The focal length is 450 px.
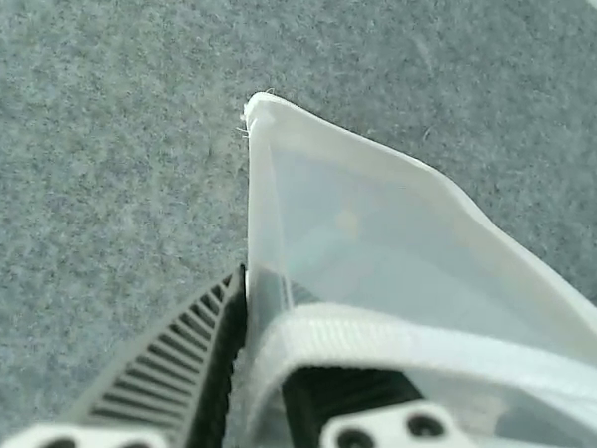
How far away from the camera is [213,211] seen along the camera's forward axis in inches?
9.93

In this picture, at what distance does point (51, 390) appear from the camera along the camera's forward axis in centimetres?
22.6

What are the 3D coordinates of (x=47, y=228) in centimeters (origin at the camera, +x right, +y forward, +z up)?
(-13.0, 23.2, -0.3)

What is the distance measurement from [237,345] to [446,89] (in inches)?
9.84

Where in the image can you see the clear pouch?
(374, 240)

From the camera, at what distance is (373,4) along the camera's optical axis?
298 millimetres

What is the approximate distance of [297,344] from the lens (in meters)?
0.090

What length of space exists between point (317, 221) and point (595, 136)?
22.8 centimetres

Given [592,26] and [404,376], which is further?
[592,26]

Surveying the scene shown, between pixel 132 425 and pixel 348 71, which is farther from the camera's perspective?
pixel 348 71

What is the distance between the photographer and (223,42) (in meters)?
0.267

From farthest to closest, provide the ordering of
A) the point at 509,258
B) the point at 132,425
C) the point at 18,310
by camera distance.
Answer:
the point at 509,258
the point at 18,310
the point at 132,425

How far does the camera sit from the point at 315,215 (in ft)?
0.828

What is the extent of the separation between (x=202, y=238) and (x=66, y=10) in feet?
0.473

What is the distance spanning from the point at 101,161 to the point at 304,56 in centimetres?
13.5

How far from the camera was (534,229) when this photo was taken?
1.011 feet

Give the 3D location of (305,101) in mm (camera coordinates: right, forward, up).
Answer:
(5, 276, 75)

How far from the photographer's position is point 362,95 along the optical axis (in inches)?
11.31
